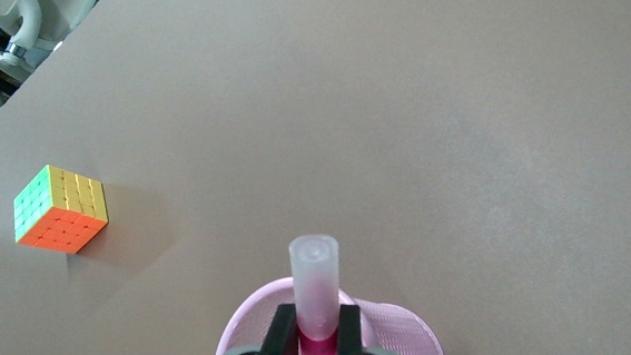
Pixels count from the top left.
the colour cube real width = 93 millimeters
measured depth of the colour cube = 412 millimeters
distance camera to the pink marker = 138 millimeters
